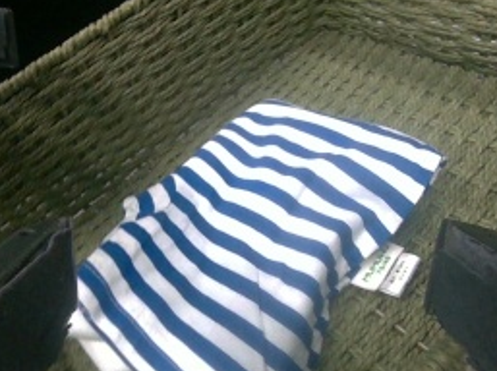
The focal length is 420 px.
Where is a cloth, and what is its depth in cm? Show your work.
Location: (254, 238)
Opposite edges: (138, 194), (330, 303)
Apparent size = sqrt((330 - 138)^2 + (303 - 194)^2) = 221 px
Physical size: about 12.4 cm
Depth = focal length * physical size / apparent size = 420 * 12.4 / 221 = 23.6 cm
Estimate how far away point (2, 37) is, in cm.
17.5
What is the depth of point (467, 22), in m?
0.264
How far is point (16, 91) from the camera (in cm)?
24.4
